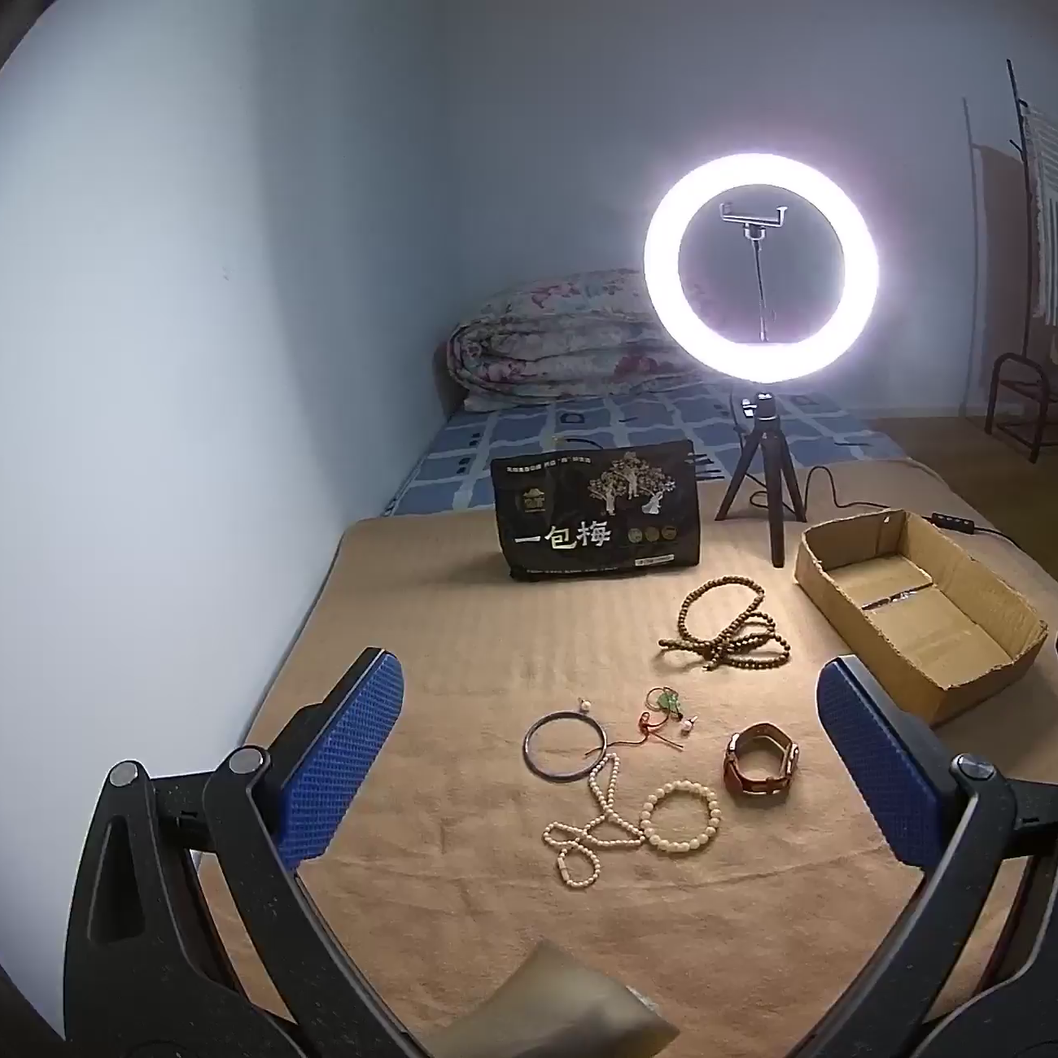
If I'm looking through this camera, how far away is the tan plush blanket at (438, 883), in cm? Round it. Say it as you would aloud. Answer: Twenty-seven centimetres
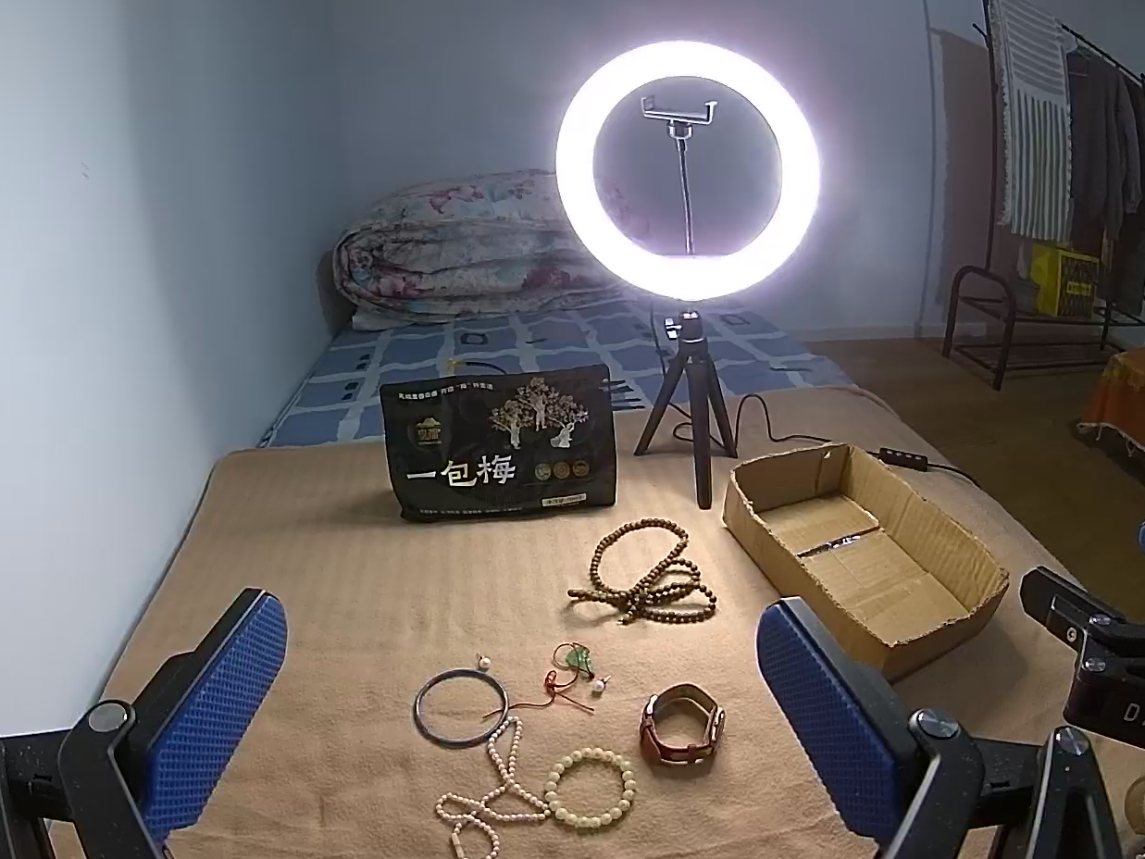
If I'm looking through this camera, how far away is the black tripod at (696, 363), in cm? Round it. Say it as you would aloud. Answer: Fifty-eight centimetres
